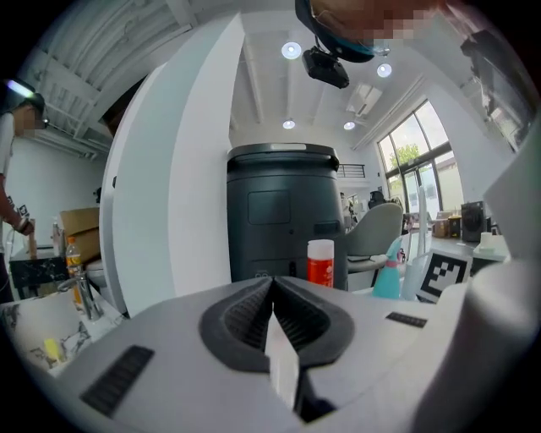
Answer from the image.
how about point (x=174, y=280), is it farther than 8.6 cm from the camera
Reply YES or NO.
YES
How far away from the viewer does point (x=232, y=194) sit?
47.3 cm
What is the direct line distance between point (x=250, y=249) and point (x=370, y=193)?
233.0 cm
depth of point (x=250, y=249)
45.1 cm
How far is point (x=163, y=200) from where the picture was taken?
16.2 cm
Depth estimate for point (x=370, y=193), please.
186.5 cm
